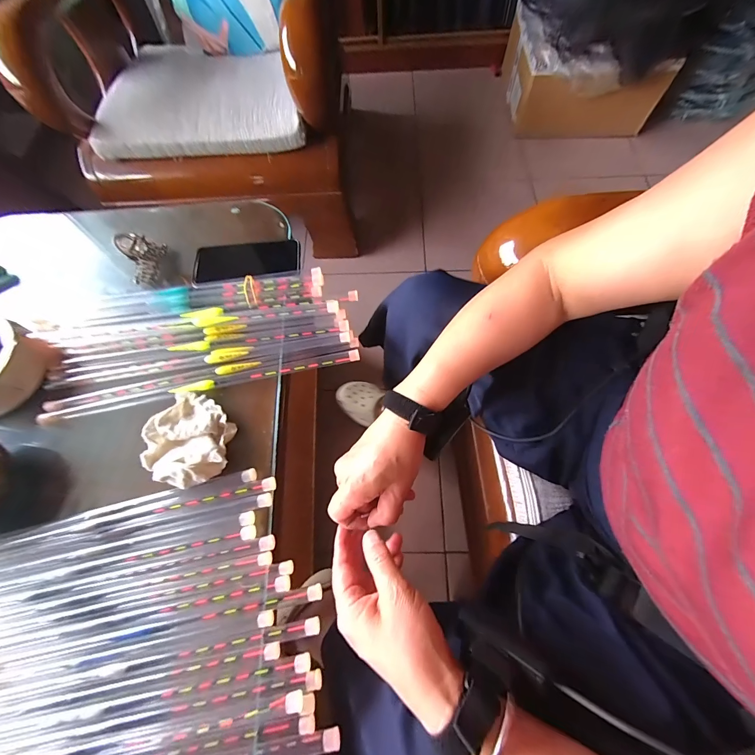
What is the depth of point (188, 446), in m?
0.394
